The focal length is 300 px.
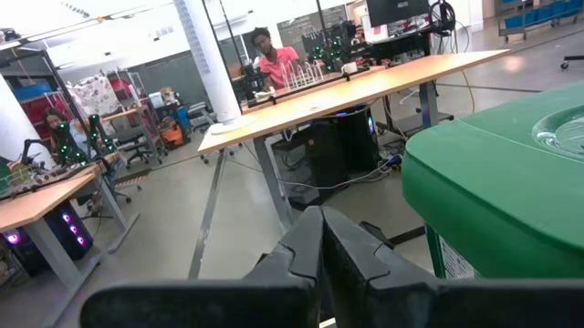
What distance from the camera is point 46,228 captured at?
1934mm

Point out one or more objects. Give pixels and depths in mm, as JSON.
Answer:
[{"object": "green-lidded jar", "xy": [502, 173], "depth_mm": 112}]

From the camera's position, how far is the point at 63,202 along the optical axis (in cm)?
241.7

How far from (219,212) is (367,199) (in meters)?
1.244

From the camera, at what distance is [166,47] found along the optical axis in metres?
4.163

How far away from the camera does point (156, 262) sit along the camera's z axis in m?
2.092

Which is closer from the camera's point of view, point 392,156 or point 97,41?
point 392,156

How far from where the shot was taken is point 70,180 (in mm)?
2175

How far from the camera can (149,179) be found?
4078 millimetres

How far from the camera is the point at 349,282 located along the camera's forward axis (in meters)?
0.071

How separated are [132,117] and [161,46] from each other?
44.50 inches

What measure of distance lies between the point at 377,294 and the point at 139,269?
7.879ft

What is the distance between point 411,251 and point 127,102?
4.341 metres

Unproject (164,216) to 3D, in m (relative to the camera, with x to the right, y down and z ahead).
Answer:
(-1.241, 0.472, 2.812)

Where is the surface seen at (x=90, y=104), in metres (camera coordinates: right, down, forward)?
(-2.818, -0.869, 4.045)

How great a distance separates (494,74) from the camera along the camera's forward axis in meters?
3.582

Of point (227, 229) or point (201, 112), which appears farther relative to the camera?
point (201, 112)

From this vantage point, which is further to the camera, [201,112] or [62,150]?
[201,112]
